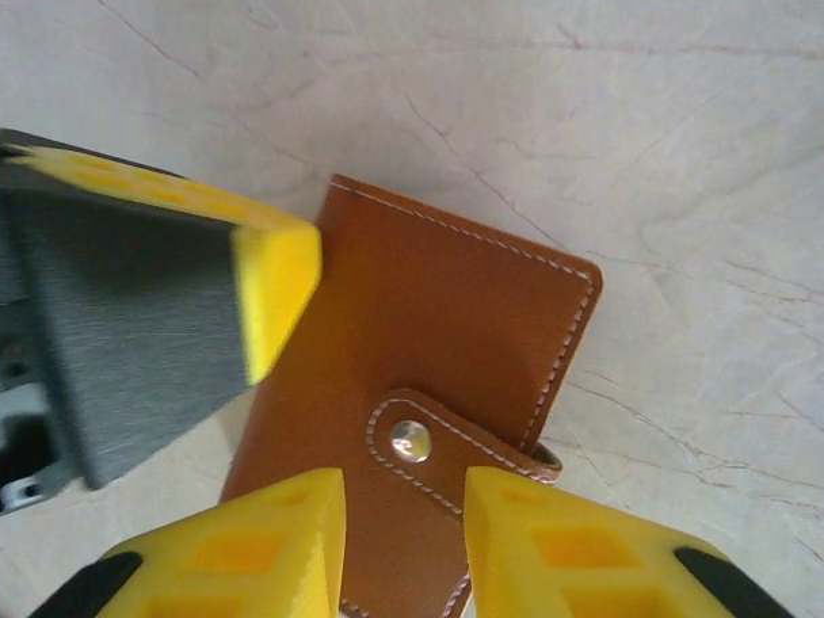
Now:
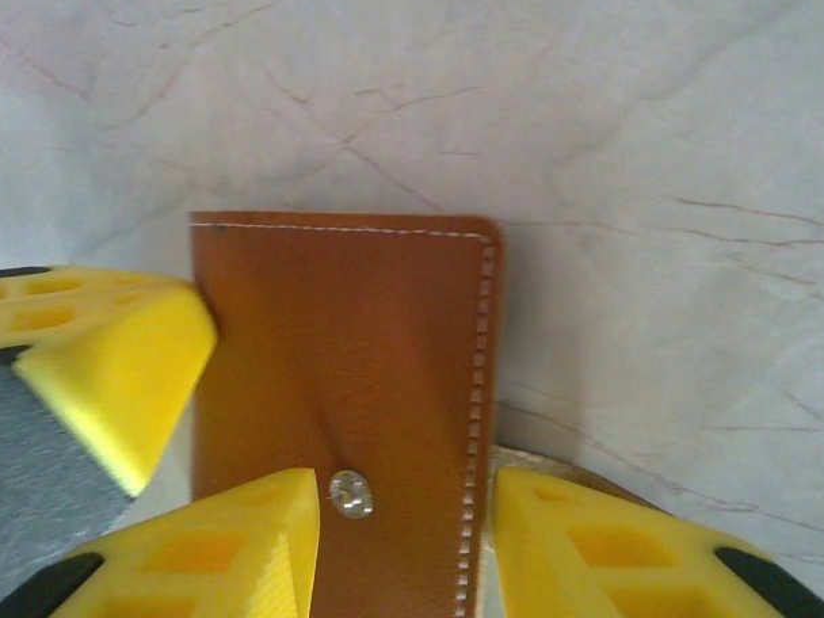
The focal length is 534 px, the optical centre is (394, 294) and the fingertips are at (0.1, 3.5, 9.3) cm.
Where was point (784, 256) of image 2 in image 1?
[787, 307]
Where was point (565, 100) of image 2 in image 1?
[661, 181]
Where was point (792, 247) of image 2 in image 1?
[793, 302]
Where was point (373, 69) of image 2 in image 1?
[513, 125]
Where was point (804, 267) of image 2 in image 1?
[798, 315]
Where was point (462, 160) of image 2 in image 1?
[576, 207]
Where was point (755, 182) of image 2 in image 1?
[777, 259]
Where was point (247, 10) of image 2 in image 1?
[400, 48]
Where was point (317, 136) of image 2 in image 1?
[452, 163]
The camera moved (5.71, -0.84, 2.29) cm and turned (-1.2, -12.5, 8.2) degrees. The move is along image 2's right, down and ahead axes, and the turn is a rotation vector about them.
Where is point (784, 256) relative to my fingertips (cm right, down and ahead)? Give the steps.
In image 1: (787, 307)
Lens distortion: small
Corrected for the turn = (787, 307) rotated by (1.2, 12.5, -8.2) degrees = (1001, 219)
Shift in x = 1001 − 784 = 217 px
Pixels from centre = 1001 − 394 = 607 px
Depth = (focal length × move right − pixels from centre × move ahead) / shift = (534 × 5.71 − 607 × 2.29) / 217 = (3049.14 − 1390.03) / 217 = 1659.11 / 217 = 7.6 cm
Right of the camera = (x − centre x) × depth / focal length = (784 − 394) × 7.6 / 534 = 5.6 cm
Down from the camera = (y − centre y) × depth / focal length = (256 − 294) × 7.6 / 534 = -0.5 cm
Offset = (right, down, depth) − fingertips = (5.6, -0.5, 7.6) − (0.1, 3.5, 9.3) = (5.5, -4.0, -1.7) cm
Would the fingertips close on that exact spot? no
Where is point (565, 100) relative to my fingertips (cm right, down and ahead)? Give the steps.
In image 1: (661, 181)
Lens distortion: small
Corrected for the turn = (661, 181) rotated by (1.2, 12.5, -8.2) degrees = (805, 100)
Shift in x = 805 − 565 = 240 px
Pixels from centre = 805 − 394 = 411 px
Depth = (focal length × move right − pixels from centre × move ahead) / shift = (534 × 5.71 − 411 × 2.29) / 240 = (3049.14 − 941.19) / 240 = 2107.95 / 240 = 8.8 cm
Right of the camera = (x − centre x) × depth / focal length = (565 − 394) × 8.8 / 534 = 2.8 cm
Down from the camera = (y − centre y) × depth / focal length = (100 − 294) × 8.8 / 534 = -3.2 cm
Offset = (right, down, depth) − fingertips = (2.8, -3.2, 8.8) − (0.1, 3.5, 9.3) = (2.7, -6.7, -0.5) cm
Would the fingertips close on that exact spot? no
